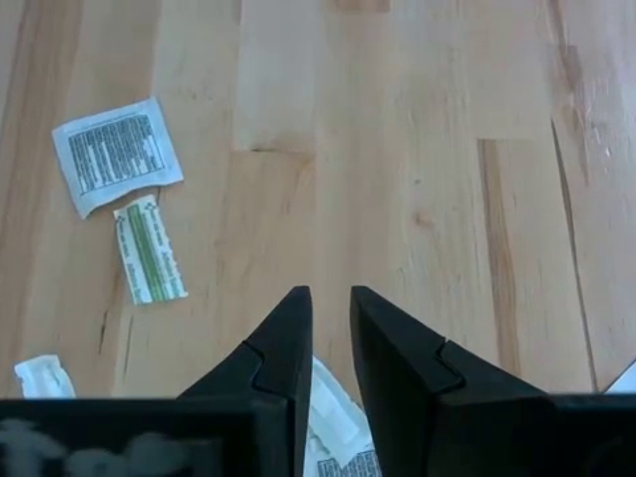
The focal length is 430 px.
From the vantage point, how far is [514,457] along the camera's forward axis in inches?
1.66

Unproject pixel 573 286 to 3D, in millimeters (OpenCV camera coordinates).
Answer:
(126, 24, 217)

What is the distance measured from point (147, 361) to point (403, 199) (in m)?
0.14

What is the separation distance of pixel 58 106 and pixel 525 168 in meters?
0.25

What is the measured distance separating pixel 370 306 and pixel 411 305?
0.398 ft

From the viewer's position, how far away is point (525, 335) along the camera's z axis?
0.684 ft

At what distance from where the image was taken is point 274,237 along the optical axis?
0.693 ft

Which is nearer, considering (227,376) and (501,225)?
(227,376)

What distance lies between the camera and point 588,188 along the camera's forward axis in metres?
0.23

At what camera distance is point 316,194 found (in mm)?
219

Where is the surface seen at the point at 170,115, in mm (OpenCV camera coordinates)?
(-78, -65, 224)

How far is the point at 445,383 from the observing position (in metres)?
0.06

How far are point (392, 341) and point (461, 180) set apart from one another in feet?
0.56

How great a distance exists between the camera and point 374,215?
21.9cm

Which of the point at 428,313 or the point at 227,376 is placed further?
the point at 428,313

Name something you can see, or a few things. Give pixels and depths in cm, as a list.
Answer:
- small flat white packets (117, 154): 21.4 cm
- light wooden table (407, 159): 22.9 cm

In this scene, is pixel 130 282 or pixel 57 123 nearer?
pixel 130 282

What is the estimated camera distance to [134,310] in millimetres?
196
